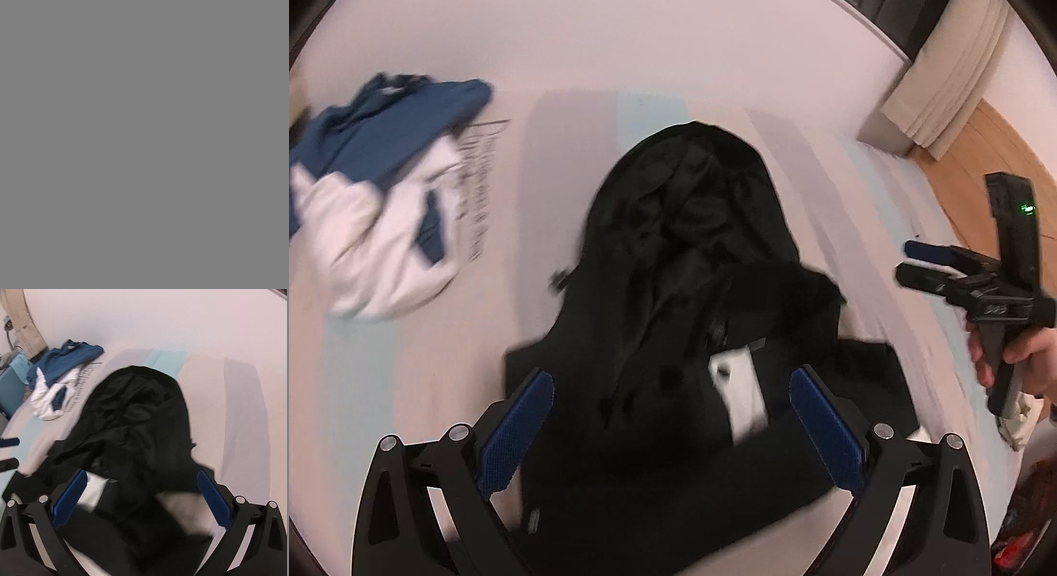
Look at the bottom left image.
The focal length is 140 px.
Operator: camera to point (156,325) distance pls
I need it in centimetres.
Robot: Around 44 cm.
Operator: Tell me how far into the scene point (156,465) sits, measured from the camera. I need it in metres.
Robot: Around 0.25 m.
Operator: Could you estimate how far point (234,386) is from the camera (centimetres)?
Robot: Around 35 cm.
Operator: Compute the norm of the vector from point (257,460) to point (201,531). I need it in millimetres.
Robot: Around 212 mm.
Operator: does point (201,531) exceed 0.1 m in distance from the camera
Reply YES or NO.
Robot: YES.
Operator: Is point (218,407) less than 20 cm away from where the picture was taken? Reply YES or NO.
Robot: NO.
